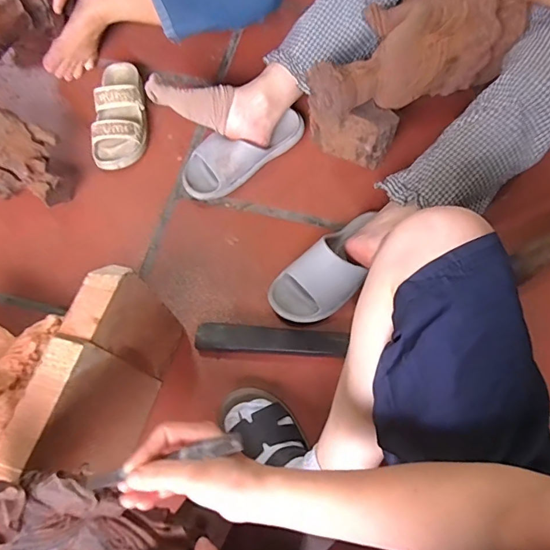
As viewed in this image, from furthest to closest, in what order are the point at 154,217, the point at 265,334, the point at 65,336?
the point at 154,217
the point at 265,334
the point at 65,336

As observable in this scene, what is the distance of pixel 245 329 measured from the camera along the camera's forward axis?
691mm

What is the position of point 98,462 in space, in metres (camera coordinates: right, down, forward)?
(-0.220, 0.235, 0.564)

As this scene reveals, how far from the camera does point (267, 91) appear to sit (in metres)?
0.785

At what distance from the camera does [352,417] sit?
1.549 ft

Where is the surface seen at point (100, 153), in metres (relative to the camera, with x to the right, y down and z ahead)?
(-0.314, -0.218, 0.834)

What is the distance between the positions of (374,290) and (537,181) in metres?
0.536

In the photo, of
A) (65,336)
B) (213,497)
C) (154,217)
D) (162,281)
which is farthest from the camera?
(154,217)

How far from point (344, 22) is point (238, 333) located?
57.2cm

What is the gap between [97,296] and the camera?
514 millimetres

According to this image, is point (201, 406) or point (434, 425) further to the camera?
point (201, 406)

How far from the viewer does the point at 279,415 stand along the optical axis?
627 millimetres

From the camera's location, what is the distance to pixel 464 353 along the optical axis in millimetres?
390

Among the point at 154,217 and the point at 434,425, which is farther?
the point at 154,217

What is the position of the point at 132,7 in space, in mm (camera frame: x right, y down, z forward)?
(-269, -507, 880)

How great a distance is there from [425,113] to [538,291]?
1.263 ft

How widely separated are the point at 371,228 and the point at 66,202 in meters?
0.544

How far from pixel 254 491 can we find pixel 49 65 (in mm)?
909

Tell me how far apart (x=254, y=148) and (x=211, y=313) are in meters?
0.299

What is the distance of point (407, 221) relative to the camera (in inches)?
17.17

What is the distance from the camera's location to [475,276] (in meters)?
0.390

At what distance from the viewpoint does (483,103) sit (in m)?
0.708

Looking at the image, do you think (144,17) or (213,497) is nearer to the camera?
(213,497)
